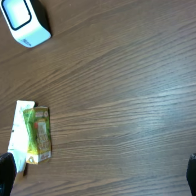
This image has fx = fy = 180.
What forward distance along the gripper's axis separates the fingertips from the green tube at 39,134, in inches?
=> 11.0 inches
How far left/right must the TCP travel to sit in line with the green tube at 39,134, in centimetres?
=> 14.9 centimetres to the left
